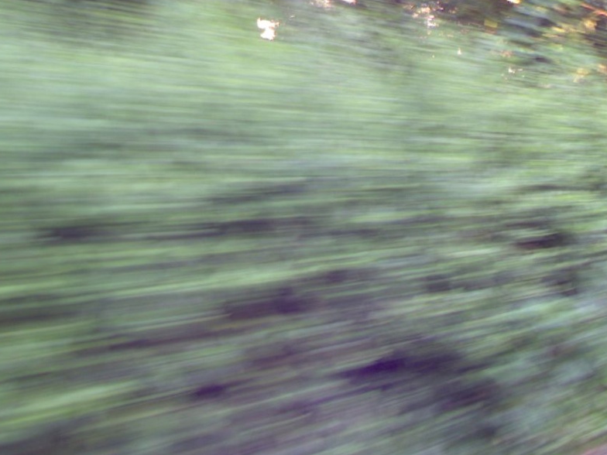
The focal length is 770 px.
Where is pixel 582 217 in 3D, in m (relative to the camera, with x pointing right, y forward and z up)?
(1.31, 3.65, 0.05)

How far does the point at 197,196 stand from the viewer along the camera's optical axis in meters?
2.25

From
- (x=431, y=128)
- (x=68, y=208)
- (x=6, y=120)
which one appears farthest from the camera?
(x=431, y=128)

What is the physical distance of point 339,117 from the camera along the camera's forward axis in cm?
288

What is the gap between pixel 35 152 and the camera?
2033 millimetres

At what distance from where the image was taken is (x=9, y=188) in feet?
6.48

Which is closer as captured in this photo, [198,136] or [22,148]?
[22,148]

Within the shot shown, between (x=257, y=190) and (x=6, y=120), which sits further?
(x=257, y=190)

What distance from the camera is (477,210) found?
10.4 ft

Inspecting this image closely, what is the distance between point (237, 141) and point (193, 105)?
0.69 feet

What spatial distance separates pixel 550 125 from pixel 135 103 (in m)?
2.35

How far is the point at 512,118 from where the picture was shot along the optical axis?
364 cm

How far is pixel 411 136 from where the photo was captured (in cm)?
306

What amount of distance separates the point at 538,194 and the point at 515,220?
0.16 meters

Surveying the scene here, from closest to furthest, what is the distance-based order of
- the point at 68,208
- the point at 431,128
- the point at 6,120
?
the point at 6,120 → the point at 68,208 → the point at 431,128

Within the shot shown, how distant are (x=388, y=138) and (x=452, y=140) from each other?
394 millimetres

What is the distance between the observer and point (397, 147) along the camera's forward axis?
9.66 feet

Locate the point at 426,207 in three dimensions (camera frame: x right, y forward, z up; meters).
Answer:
(0.44, 2.77, 0.07)

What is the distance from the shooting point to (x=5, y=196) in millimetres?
1895

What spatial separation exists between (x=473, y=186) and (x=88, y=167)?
157 centimetres

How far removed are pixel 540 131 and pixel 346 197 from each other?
4.23 ft

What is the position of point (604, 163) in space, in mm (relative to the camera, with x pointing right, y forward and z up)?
(1495, 3846, 310)

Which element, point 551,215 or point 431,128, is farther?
point 551,215
